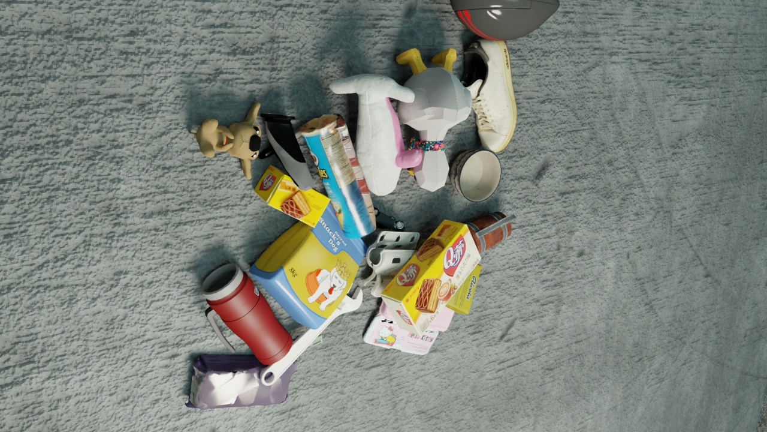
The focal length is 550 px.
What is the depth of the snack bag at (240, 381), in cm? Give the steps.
Opposite edges: (191, 381), (289, 381)
Physical span across the view ≈ 19.1 cm
Span in pixels = 289 - 191 = 98 px
Distance = focal length × physical span / span in pixels = 550 × 19.1 / 98 = 107.2 cm
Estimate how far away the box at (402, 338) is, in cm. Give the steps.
Opposite edges: (370, 321), (447, 329)
Physical span across the view ≈ 17.5 cm
Span in pixels = √((447 - 370)² + (329 - 321)²) = 77 px
Distance = focal length × physical span / span in pixels = 550 × 17.5 / 77 = 125.0 cm
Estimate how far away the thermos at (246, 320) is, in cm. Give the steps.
Opposite edges: (210, 272), (273, 364)
Physical span across the view ≈ 20.4 cm
Span in pixels = √((273 - 210)² + (364 - 272)²) = 112 px
Distance = focal length × physical span / span in pixels = 550 × 20.4 / 112 = 100.2 cm
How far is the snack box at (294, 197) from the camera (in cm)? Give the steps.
Opposite edges: (260, 178), (322, 214)
Physical span across the view ≈ 13.0 cm
Span in pixels = √((322 - 260)² + (214 - 178)²) = 72 px
Distance = focal length × physical span / span in pixels = 550 × 13.0 / 72 = 99.3 cm
